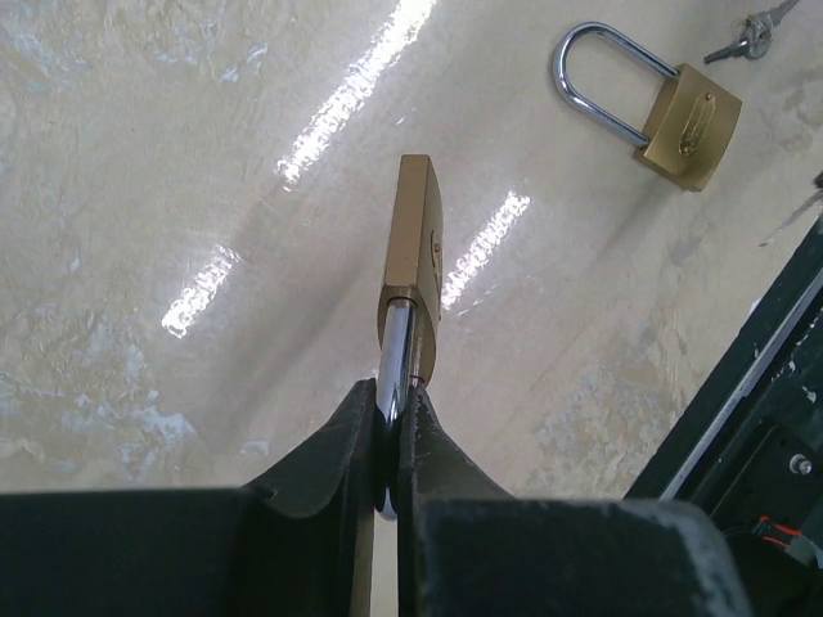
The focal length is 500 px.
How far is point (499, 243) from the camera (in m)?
0.278
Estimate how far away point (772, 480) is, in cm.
33.8
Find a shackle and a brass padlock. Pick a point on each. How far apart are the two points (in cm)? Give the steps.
Shackle: pixel (575, 99), depth ≈ 27.1 cm
Brass padlock: pixel (684, 140), depth ≈ 27.8 cm
Offset in the image plane ≈ 6.7 cm
Depth offset = 27.8 - 27.1 = 0.7 cm
Distance = √(offset in the image plane² + depth offset²) = √(6.7² + 0.7²) = 6.7 cm
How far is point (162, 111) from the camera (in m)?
0.232
